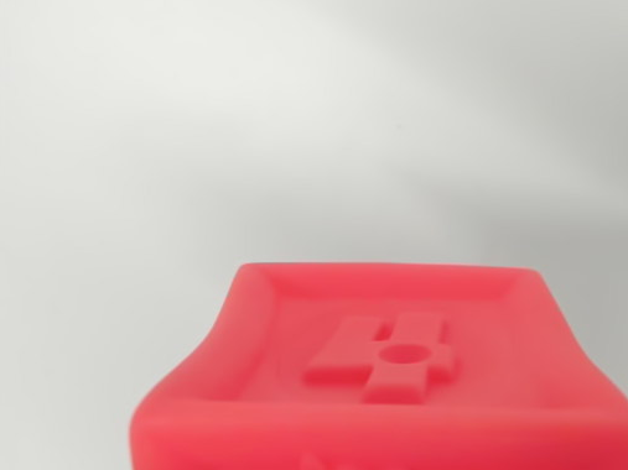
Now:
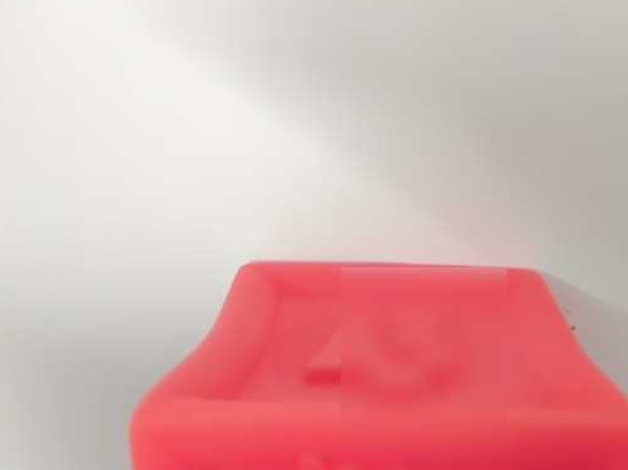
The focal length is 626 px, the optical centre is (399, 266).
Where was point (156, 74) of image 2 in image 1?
[152, 0]
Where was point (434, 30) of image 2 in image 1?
out of view
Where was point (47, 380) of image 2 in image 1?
[108, 187]
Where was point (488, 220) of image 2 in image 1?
[342, 66]
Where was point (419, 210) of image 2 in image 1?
[303, 64]
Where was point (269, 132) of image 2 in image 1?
[215, 26]
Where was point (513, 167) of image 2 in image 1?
[351, 33]
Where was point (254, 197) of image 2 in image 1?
[211, 64]
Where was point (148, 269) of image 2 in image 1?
[158, 113]
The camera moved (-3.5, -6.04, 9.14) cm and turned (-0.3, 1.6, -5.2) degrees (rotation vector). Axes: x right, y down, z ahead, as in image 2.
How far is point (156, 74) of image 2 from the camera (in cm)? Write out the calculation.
Match in image 1: (152, 0)
Lens distortion: small
With the camera's turn undone = (152, 0) rotated by (0.3, -1.6, 5.2) degrees = (157, -29)
Parallax in y = -29 − 74 = -103 px
Pixels from centre = -29 − 266 = -295 px
Depth = (focal length × move down − pixels from centre × move ahead) ÷ parallax = (626 × (-6.04) − (-295) × 9.14) ÷ (-103) = (-3781.04 − (-2696.3)) ÷ (-103) = -1084.74 ÷ (-103) = 10.5 cm
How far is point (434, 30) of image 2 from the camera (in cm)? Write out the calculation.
Match in image 1: out of view, so can't triangulate
Depth ≈ 10.6 cm
